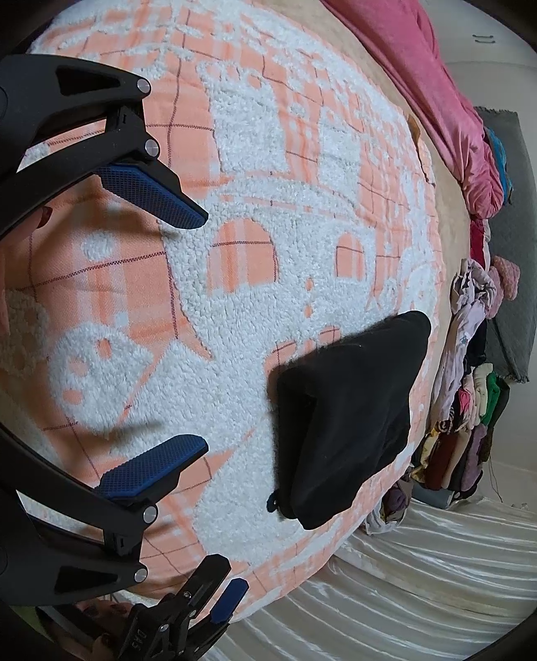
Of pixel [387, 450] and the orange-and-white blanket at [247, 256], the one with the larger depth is pixel [387, 450].
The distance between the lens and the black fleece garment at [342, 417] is 176 mm.
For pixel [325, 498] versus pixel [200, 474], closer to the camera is pixel [200, 474].
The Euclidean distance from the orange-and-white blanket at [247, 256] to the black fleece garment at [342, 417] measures 131 mm.
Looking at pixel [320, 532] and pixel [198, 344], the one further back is pixel [320, 532].
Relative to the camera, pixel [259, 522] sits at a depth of 212 mm.
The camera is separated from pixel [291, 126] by 157 mm.
